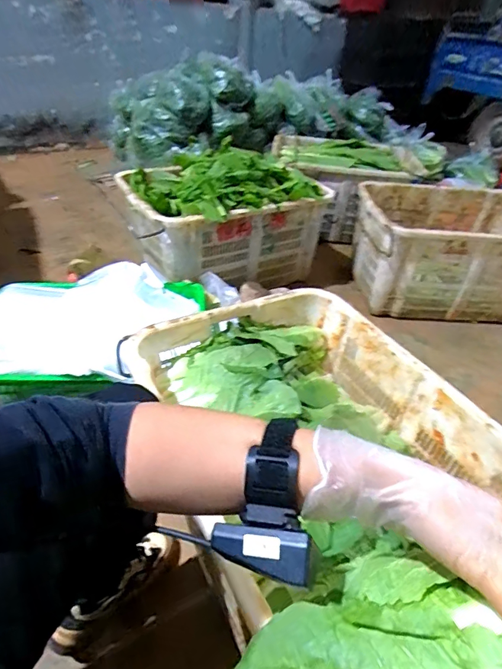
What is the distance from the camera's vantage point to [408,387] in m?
0.782

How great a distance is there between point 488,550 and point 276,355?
0.573 meters

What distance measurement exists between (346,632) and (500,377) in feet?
4.158

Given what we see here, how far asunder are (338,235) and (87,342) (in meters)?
1.266

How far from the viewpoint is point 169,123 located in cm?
250.2

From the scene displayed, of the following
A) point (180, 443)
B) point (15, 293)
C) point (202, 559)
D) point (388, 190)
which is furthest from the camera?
point (388, 190)

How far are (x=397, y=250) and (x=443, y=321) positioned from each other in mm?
383

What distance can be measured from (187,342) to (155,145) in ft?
6.401

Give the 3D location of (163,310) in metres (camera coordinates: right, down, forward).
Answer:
(-0.252, -0.069, 1.183)

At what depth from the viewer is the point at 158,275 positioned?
1289mm

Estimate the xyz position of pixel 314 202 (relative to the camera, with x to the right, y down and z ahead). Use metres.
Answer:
(0.221, -0.458, 1.436)

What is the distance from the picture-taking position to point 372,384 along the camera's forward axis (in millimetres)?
869

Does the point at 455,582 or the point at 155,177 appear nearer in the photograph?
the point at 455,582

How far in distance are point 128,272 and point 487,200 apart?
5.041ft

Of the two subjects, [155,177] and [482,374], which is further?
[155,177]

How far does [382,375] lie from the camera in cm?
83.5

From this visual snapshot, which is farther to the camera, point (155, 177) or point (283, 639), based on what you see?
point (155, 177)

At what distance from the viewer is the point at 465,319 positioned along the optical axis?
1528mm

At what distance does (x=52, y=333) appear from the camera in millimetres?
1180

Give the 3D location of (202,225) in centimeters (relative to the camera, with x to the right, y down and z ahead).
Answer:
(-14.5, -32.6, 123.8)

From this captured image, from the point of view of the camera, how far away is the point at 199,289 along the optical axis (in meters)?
1.296

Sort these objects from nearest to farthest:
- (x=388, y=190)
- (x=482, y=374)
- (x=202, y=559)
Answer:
(x=202, y=559) < (x=482, y=374) < (x=388, y=190)

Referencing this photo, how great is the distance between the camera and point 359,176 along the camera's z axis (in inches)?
70.58
